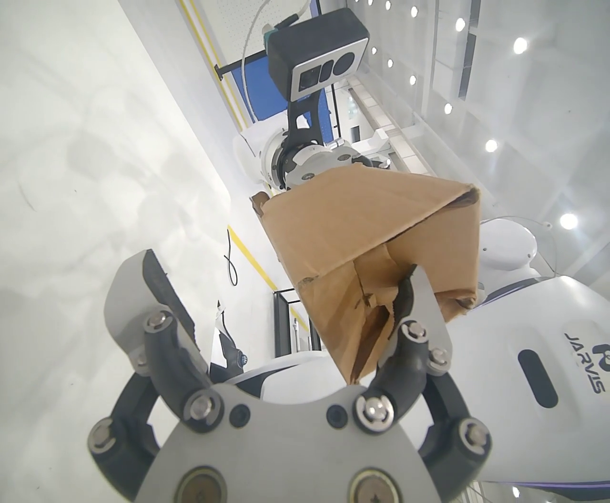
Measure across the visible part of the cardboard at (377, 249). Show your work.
Actual span ≈ 8.1 cm
Edges: (297, 292), (479, 196)
Span in the image = √((479 − 297)² + (292 − 196)²) = 206 px
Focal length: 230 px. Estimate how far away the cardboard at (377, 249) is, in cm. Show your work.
Distance from the camera = focal length × actual span ÷ span in the image = 230 × 8.1 ÷ 206 = 9.0 cm
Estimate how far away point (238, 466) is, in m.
0.048
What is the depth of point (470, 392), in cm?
29.7
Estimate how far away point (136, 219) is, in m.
0.278
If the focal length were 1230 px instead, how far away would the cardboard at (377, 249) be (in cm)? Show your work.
Distance from the camera = focal length × actual span ÷ span in the image = 1230 × 8.1 ÷ 206 = 48.4 cm
